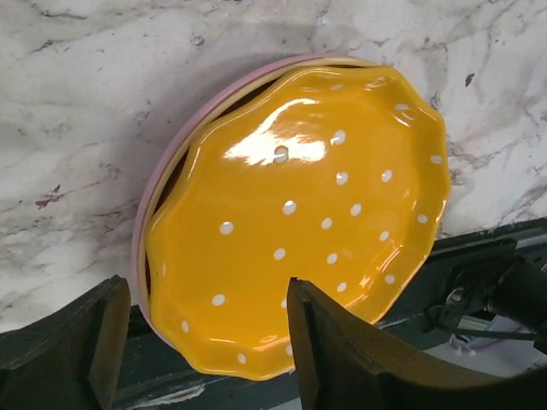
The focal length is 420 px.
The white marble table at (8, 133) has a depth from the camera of 18.0 cm.
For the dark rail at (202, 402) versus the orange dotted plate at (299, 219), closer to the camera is the orange dotted plate.
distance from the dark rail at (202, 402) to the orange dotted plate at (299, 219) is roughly 17.8 cm
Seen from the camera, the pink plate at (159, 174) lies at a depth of 19.4 cm.
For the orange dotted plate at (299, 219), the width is 18.3 cm.
